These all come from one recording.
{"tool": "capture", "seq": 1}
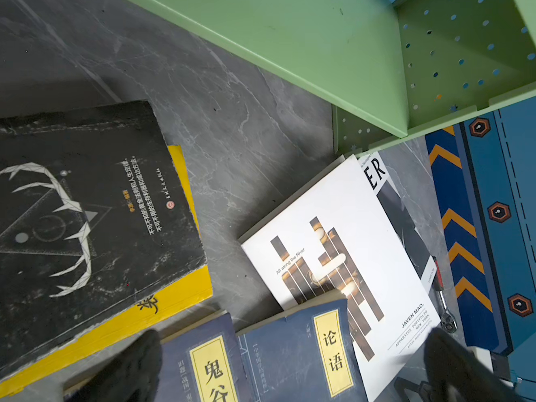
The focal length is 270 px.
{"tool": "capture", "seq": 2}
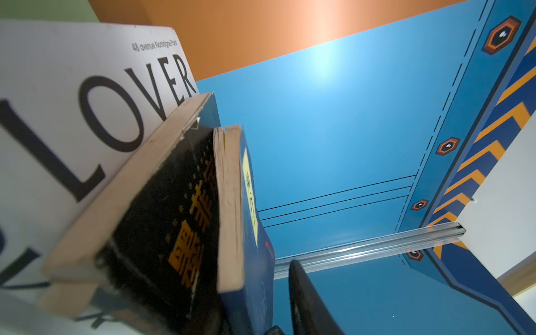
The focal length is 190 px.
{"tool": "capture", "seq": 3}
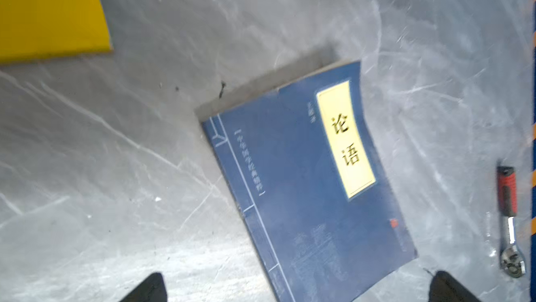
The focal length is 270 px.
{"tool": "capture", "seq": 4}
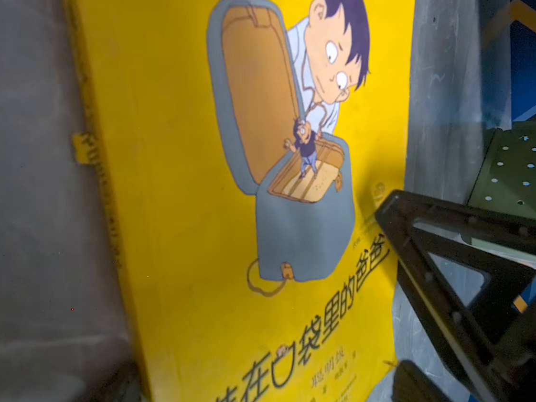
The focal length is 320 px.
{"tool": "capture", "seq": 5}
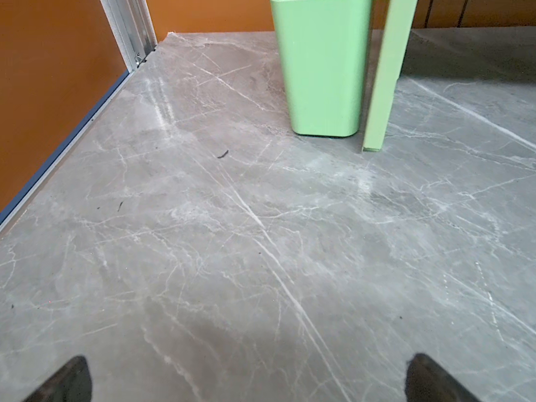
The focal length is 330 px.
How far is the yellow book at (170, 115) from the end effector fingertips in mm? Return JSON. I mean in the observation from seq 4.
{"value_mm": 77}

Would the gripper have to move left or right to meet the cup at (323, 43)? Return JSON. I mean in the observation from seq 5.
{"value": "right"}

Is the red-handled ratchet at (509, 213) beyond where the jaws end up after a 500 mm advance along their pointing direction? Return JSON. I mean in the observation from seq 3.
{"value": false}

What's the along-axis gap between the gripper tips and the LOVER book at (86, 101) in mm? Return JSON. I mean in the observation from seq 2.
{"value_mm": 20}

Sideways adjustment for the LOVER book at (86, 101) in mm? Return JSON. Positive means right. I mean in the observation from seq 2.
{"right_mm": -71}

